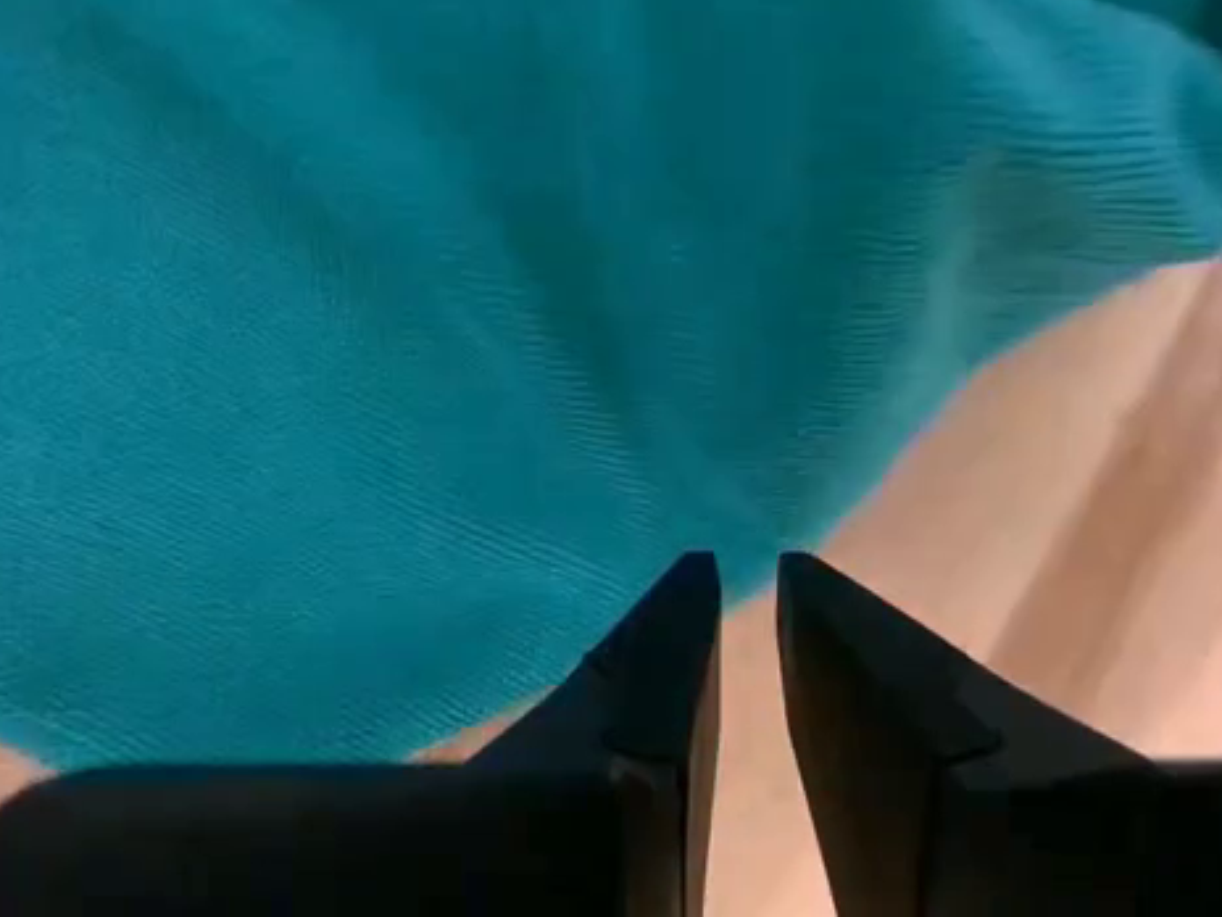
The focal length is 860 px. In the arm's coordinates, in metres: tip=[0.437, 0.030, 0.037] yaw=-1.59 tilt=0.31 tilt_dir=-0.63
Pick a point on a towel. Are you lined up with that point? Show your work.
Towel: pixel (435, 283)
Spot straight below the gripper: (697, 538)
Gap right in the picture ≈ -0.043 m
Gap up in the picture ≈ 0.044 m
Picture right, in the arm's axes = (cos(yaw), sin(yaw)) = (cos(-1.59), sin(-1.59)) = (-0.019, -1.000)
Picture up, in the arm's axes = (-sin(yaw), cos(yaw)) = (1.000, -0.019)
Move = gap right × picture right + gap up × picture up = -0.043 × (-0.019, -1.000) + 0.044 × (1.000, -0.019) = (0.045, 0.042) m
Target = tip + move = (0.437, 0.030) + (0.045, 0.042) = (0.482, 0.072) m
Distance to move = √(0.045² + 0.042²) = 0.062 m
Lined up (within 0.02 m)? 0.062 ≥ 0.02, so no
